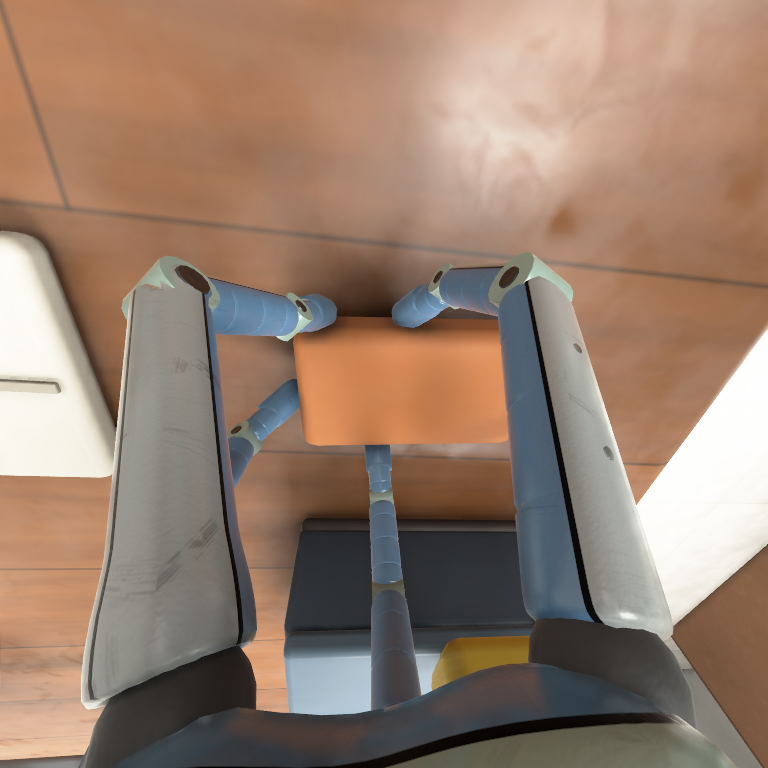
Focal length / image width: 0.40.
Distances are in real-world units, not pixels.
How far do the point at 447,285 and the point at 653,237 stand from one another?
13.9 centimetres

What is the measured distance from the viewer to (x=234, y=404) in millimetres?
205

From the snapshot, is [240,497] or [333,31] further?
[240,497]

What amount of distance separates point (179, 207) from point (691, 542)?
8.990 ft

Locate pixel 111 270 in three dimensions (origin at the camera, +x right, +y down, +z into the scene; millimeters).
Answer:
(-133, -56, 160)

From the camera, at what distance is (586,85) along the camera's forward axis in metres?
0.137

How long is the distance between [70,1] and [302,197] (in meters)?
0.094

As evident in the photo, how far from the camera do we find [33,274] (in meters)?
0.144

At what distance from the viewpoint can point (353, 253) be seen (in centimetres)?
16.4

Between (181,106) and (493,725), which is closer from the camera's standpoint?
(493,725)

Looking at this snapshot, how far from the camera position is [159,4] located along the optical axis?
117 mm

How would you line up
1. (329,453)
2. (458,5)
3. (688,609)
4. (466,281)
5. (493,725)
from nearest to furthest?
(493,725)
(466,281)
(458,5)
(329,453)
(688,609)

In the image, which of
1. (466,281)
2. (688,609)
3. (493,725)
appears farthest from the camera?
(688,609)

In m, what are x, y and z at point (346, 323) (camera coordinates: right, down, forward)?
(-0.018, -0.028, 0.154)

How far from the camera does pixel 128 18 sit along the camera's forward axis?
0.118 m

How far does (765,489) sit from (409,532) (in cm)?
244.2

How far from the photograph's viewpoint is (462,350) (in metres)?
0.153

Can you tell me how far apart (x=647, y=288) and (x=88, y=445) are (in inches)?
12.95

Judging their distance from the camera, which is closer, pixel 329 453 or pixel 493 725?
pixel 493 725

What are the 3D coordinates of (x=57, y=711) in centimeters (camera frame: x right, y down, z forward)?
(-42.2, 42.3, 42.4)

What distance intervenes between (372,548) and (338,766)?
0.138 meters

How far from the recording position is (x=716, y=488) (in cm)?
165.0

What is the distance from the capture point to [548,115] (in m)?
0.141
